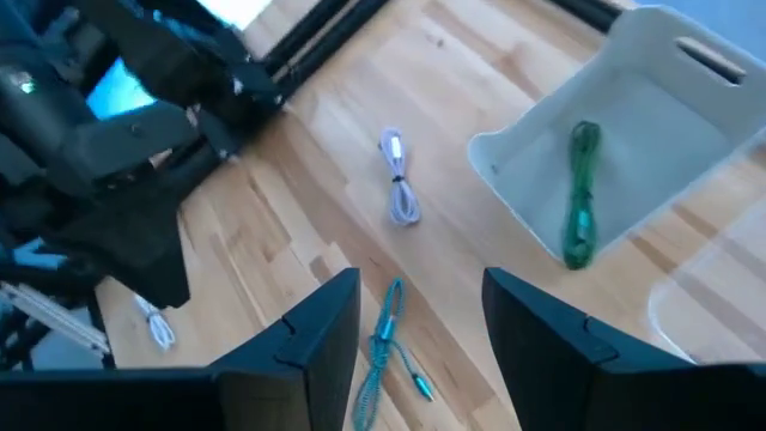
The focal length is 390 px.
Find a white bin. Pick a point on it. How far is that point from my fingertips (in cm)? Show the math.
Where the fingertips would meet: at (428, 281), depth ~ 10.9 cm
White bin: at (679, 117), depth ~ 34.5 cm
Ahead = object depth - fingertip depth = 34.5 - 10.9 = 23.6 cm
Right of the fingertips ~ 24.8 cm
Down from the fingertips ~ -10.6 cm
Straight-line distance = sqrt(ahead**2 + right**2 + down**2) = sqrt(23.6**2 + 24.8**2 + (-10.6)**2) = 35.8 cm
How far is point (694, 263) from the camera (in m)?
0.32
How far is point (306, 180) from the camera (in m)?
0.49
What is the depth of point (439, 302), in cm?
39.0
